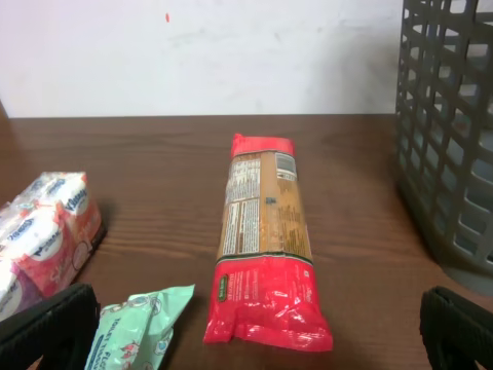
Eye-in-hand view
the tissue multipack @ 21,247 distance (gripper tips) - 23.9 centimeters
Up/down (gripper camera) from the gripper's centerline to the mint packet @ 138,324 - down
the mint packet @ 138,324 L/R of the fingertips - left
the red pasta package @ 265,247 approach-axis distance ahead of gripper - 16.7 centimeters
